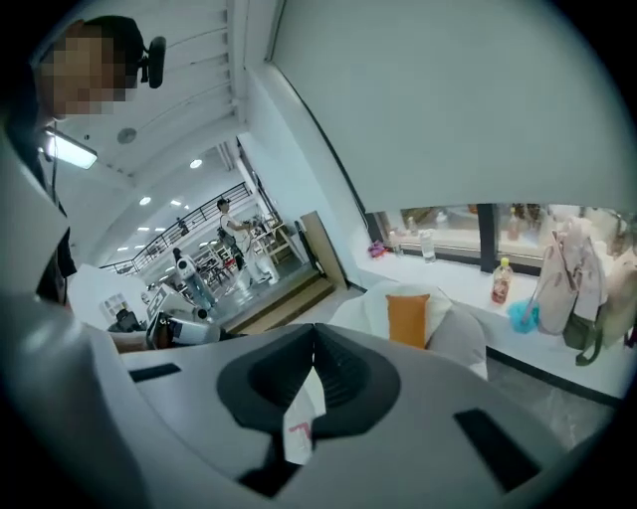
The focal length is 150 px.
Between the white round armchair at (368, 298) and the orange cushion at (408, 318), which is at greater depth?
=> The white round armchair
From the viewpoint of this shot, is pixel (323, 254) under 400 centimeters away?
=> Yes
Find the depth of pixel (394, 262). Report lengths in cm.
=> 111.2 centimeters
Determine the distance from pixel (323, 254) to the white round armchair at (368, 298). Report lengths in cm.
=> 121.2 centimeters
